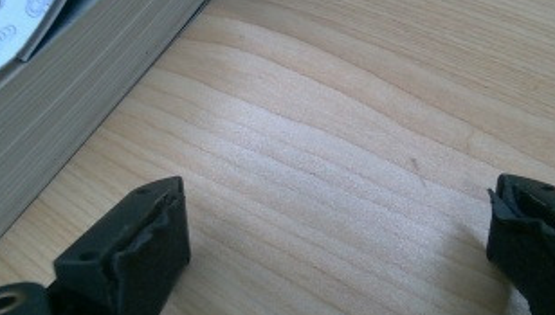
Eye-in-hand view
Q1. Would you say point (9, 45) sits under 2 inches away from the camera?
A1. No.

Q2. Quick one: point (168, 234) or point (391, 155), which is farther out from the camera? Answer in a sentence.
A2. It's point (391, 155).

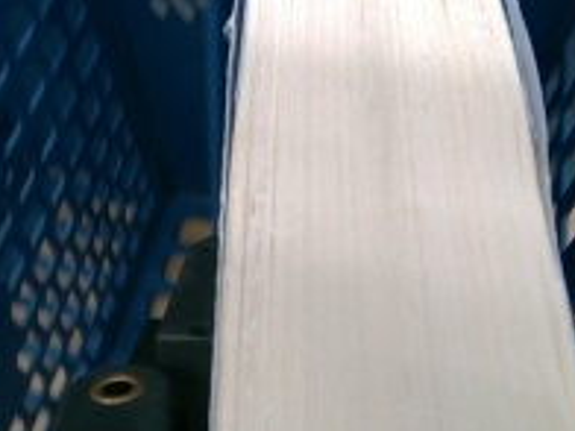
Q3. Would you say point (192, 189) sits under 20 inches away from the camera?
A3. Yes.

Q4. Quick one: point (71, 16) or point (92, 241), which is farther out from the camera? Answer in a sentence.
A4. It's point (92, 241).

